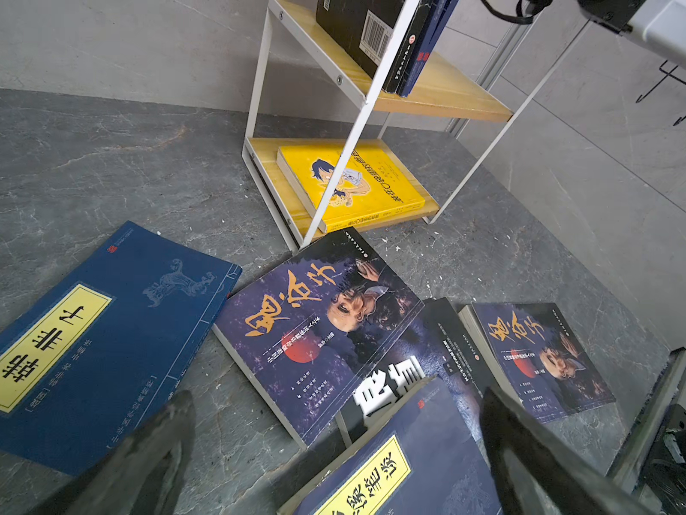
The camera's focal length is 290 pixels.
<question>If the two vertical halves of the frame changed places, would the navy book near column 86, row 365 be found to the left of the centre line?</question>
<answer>no</answer>
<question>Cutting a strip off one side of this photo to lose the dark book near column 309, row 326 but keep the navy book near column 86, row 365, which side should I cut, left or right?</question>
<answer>right</answer>
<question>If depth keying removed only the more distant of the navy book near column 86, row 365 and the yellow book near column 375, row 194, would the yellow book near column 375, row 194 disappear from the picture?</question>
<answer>yes</answer>
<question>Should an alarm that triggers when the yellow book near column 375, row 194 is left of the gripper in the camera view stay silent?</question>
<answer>yes</answer>
